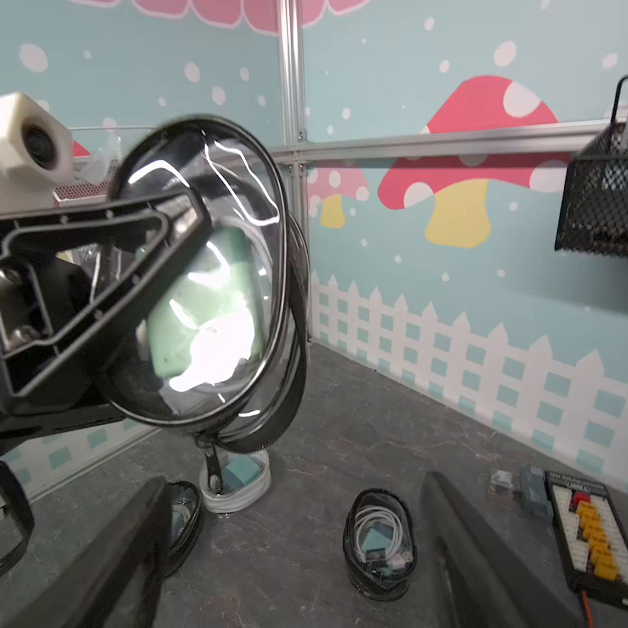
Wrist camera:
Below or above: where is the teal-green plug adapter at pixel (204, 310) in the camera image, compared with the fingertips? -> above
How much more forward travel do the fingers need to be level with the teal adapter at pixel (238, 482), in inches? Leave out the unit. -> 11
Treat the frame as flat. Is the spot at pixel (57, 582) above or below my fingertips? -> below
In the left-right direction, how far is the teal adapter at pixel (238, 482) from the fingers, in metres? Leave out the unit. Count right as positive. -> -0.08
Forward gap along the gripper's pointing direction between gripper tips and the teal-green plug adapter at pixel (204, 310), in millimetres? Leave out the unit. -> 46
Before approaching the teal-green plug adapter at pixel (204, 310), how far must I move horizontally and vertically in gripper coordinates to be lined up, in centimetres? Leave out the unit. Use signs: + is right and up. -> [-3, 3]
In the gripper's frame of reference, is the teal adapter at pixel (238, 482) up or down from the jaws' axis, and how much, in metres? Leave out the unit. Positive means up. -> -0.33
